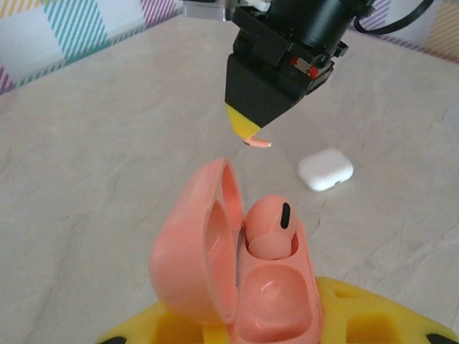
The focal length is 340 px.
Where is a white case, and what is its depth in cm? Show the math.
Location: (327, 168)
Edge pixels: (318, 153), (333, 186)
Size in the image = sqrt((333 - 318)^2 + (186 - 153)^2) = 36 px
Actual size ≈ 4.2 cm
Distance = focal length * actual size / size in the image = 340 * 4.2 / 36 = 39.7 cm
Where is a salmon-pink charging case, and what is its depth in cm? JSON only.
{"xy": [265, 301], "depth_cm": 7.6}
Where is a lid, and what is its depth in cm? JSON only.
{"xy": [193, 259], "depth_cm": 5.9}
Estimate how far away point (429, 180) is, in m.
0.397
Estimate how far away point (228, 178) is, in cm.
10.3
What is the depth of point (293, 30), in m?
0.226
